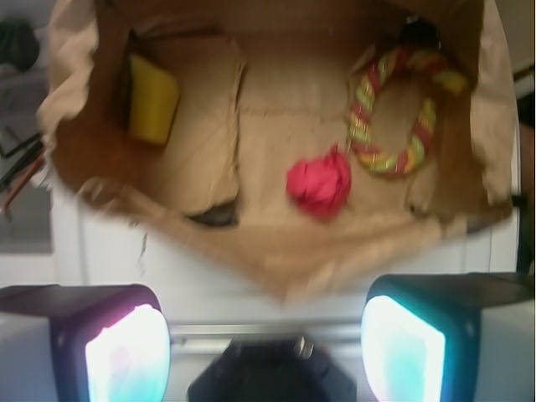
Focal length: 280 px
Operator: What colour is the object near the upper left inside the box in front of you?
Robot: Yellow
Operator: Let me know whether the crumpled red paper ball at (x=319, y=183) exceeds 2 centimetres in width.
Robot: yes
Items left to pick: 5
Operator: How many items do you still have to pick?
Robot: 5 items
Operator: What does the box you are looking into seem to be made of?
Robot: It seems to be made of brown cardboard.
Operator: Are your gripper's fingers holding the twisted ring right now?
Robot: No, they aren't.
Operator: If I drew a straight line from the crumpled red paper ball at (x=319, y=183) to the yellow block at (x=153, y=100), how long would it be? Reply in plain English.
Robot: A string stretched from the crumpled red paper ball at (x=319, y=183) to the yellow block at (x=153, y=100) would measure 15.0 centimetres.
